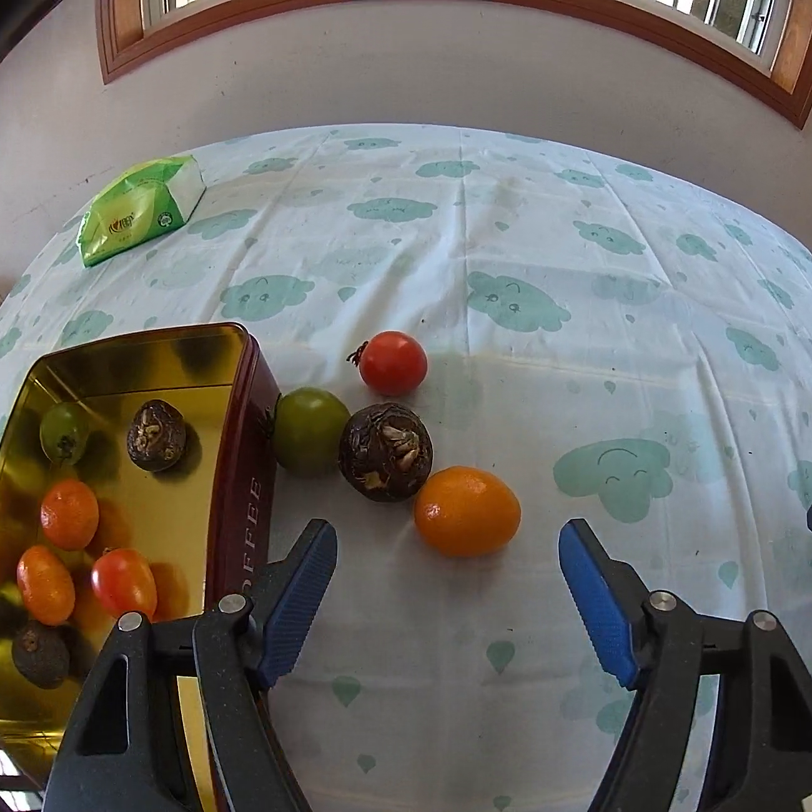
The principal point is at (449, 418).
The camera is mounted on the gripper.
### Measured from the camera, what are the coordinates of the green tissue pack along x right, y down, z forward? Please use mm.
(-265, -206, 223)

